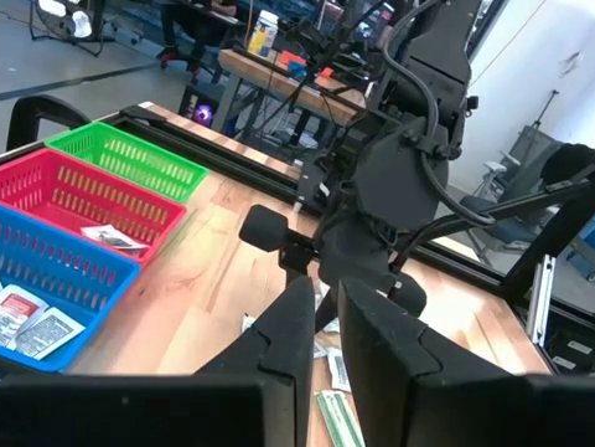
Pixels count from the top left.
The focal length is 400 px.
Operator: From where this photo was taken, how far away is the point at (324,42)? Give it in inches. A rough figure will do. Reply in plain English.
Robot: Around 70 inches.
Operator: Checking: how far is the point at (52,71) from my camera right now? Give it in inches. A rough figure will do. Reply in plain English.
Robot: It's roughly 115 inches from the lens.
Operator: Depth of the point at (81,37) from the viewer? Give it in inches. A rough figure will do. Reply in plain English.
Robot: The camera is 138 inches from the point at (81,37).
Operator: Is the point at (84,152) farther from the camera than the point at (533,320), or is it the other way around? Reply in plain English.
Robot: The point at (533,320) is further.
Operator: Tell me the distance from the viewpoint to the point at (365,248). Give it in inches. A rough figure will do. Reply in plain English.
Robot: Close to 12 inches.
